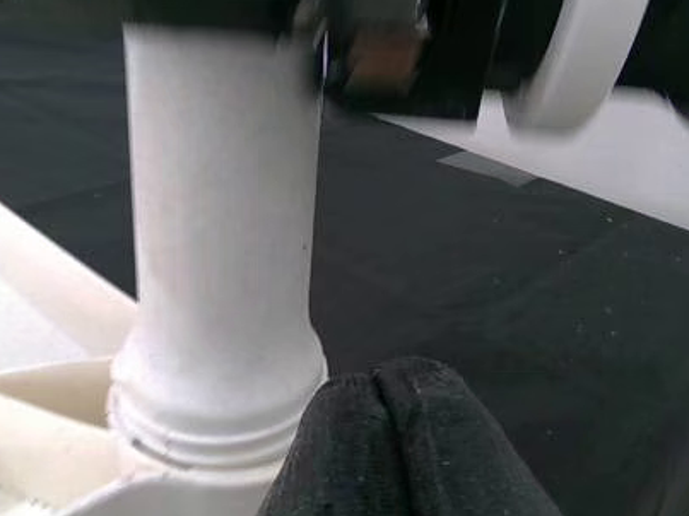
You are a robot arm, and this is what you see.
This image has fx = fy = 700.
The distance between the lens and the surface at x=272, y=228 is one hundred sixty millimetres.
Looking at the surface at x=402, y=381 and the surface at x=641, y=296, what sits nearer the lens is the surface at x=402, y=381.
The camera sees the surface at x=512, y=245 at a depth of four hundred fourteen millimetres.
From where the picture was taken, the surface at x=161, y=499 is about one hundred seventy-five millimetres away.
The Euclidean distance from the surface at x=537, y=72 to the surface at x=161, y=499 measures one hundred thirty-six millimetres.
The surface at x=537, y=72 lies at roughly one hundred fifteen millimetres from the camera.
